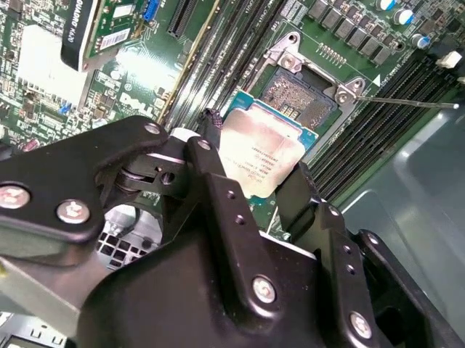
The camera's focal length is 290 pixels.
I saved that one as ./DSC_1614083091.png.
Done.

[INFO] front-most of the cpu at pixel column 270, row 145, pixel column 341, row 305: pixel column 341, row 305
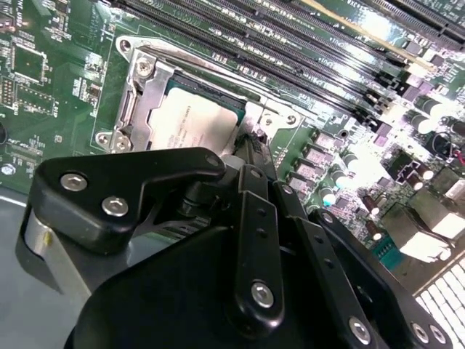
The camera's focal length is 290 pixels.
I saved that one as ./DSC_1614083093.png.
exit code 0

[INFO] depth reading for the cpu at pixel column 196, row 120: 6 in
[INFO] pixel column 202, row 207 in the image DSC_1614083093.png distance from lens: 4 in
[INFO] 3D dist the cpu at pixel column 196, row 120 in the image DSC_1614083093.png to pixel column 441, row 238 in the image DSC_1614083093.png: 6 in
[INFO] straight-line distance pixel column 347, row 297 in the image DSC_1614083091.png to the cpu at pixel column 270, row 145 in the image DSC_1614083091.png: 3 in
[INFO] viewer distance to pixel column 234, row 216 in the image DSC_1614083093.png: 4 in
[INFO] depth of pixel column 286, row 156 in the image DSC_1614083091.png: 6 in
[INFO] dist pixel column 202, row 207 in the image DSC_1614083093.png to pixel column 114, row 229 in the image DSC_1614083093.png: 2 in
